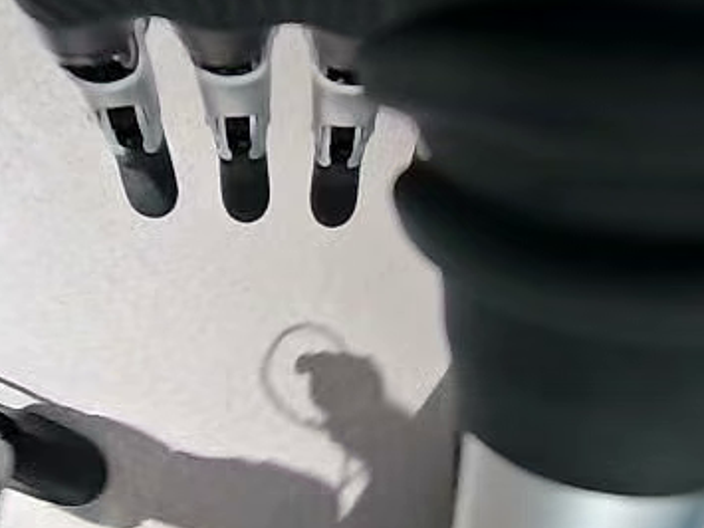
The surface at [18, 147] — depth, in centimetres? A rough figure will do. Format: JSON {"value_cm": 61}
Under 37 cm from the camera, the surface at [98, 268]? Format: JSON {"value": false}
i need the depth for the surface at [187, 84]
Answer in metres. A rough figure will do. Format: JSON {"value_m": 0.70}
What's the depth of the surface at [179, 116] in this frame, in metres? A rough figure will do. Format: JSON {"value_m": 0.68}
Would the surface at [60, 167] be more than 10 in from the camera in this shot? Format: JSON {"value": true}
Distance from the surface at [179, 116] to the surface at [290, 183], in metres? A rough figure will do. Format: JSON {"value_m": 0.14}
